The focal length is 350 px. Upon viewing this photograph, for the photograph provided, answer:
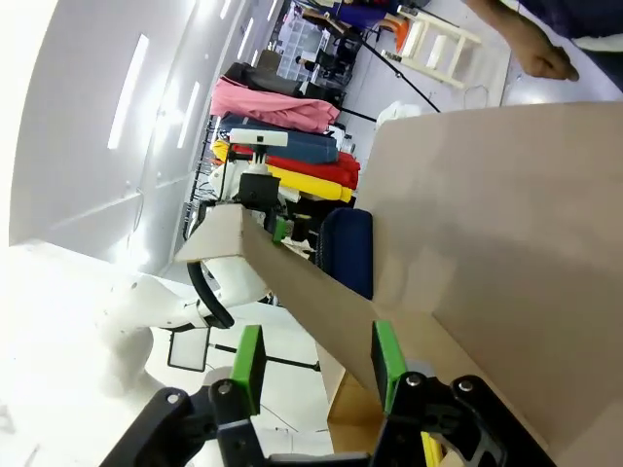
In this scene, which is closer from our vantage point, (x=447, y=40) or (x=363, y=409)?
(x=363, y=409)

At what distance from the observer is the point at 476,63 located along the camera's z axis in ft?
6.167

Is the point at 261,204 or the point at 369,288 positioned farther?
the point at 369,288

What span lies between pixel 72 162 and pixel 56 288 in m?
1.227

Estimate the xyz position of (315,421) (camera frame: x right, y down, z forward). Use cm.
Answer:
(1.4, 58.1, 102.6)

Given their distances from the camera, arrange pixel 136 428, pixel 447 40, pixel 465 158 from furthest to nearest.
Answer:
1. pixel 447 40
2. pixel 465 158
3. pixel 136 428

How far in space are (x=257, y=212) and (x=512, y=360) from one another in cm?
30.9

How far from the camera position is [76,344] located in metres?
1.287

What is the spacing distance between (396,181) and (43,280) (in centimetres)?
190.1

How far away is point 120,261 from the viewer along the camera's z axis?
3832 millimetres

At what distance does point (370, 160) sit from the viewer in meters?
0.813

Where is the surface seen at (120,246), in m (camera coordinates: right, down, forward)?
(-2.253, 0.077, 3.738)

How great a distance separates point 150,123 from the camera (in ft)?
12.031

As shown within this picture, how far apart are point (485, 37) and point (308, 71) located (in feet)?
17.412

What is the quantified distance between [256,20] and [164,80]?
354.1 centimetres

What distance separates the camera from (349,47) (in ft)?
19.794

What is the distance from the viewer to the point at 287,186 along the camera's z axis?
1.737 meters

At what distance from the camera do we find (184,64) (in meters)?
4.040

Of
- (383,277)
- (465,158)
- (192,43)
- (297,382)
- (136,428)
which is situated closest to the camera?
(136,428)

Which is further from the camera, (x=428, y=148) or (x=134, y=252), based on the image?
(x=134, y=252)

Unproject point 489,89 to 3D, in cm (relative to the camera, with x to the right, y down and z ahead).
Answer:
(100.3, -84.8, 169.3)

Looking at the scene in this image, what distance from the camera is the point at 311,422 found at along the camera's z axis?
1020 millimetres

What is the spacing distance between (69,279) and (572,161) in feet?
6.981
